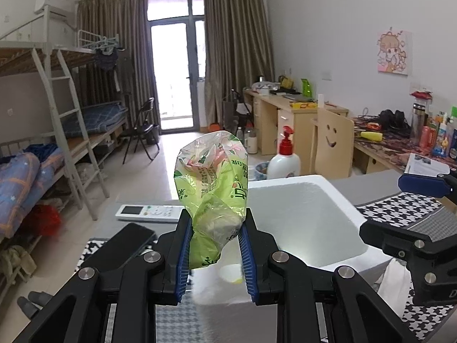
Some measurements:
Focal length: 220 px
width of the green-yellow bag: 3.5 cm
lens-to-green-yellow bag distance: 12.5 cm
